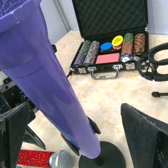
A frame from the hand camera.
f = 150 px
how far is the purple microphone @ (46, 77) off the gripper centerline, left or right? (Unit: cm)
left: 1.8 cm

